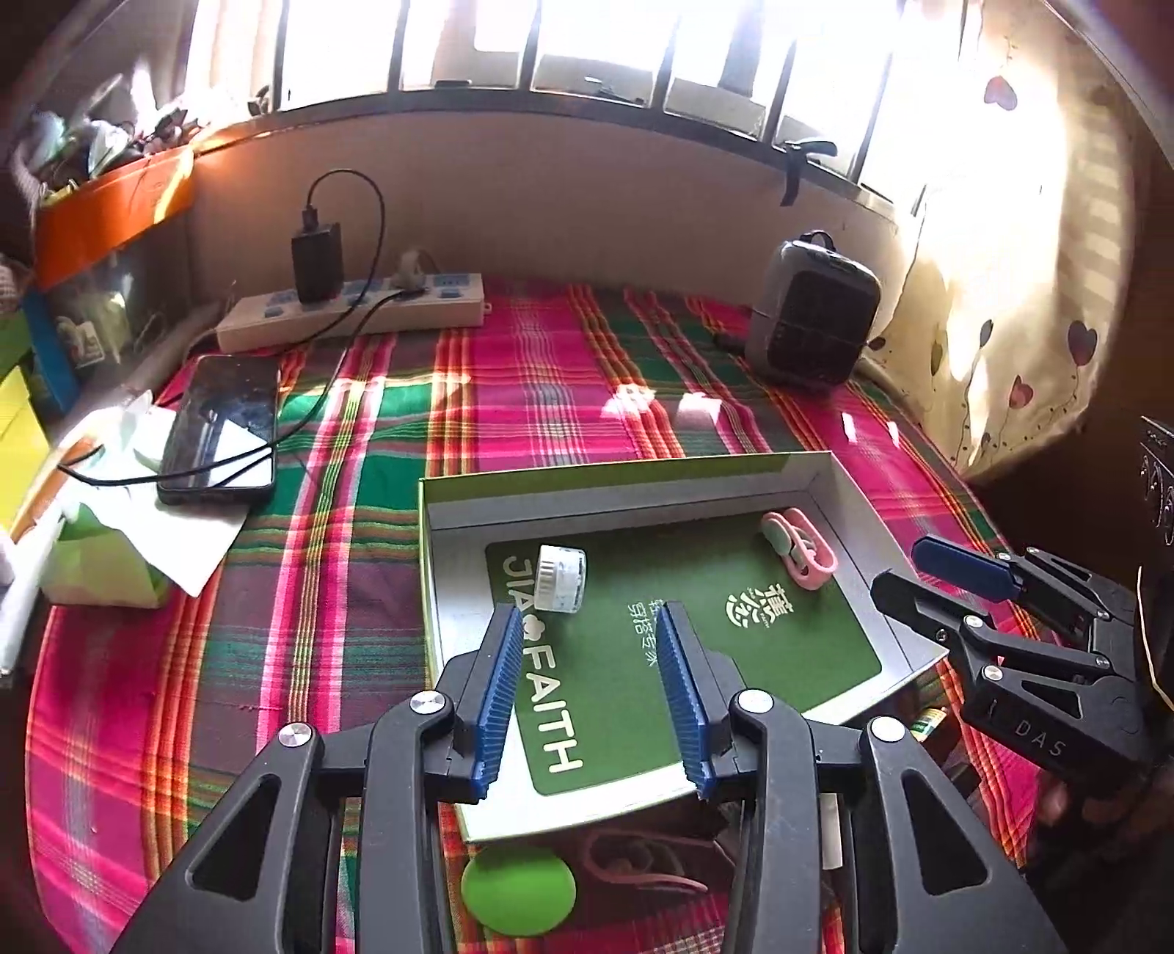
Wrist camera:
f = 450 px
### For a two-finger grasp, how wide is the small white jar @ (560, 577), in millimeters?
20 mm

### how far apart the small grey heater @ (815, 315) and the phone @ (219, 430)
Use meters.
0.457 m

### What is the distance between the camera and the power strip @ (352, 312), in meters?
0.321 m

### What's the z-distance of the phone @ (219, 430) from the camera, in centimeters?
20.8 cm

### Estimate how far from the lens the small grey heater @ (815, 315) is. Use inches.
13.1 in

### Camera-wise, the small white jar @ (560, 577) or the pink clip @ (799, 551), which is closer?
The small white jar

